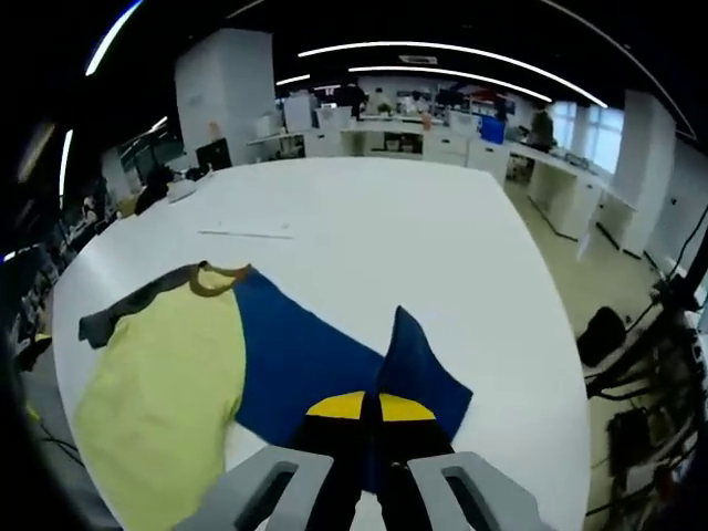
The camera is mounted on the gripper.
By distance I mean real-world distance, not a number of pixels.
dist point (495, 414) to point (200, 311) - 380 millimeters
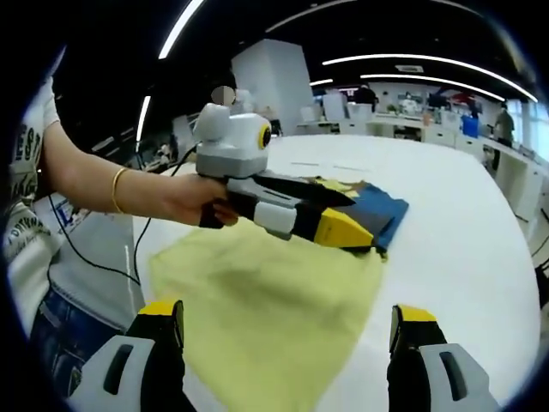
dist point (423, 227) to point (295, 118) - 3286 millimeters
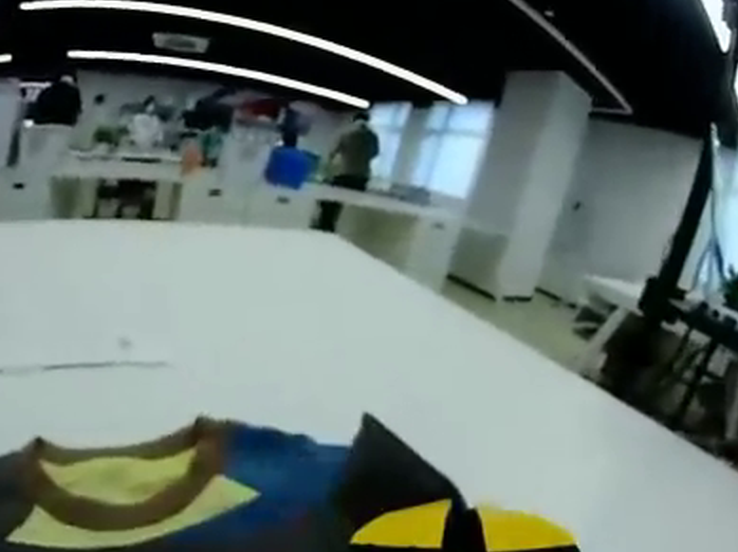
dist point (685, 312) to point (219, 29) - 5752 millimeters
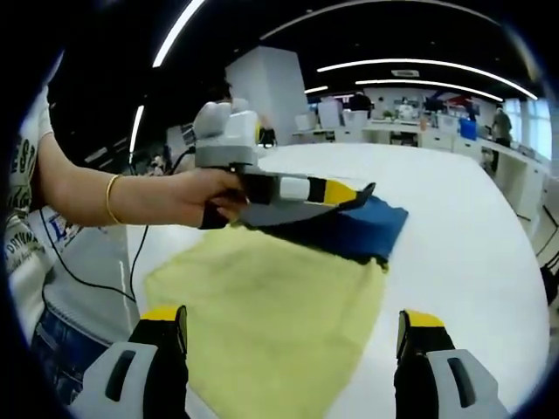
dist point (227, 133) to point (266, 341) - 218 millimeters
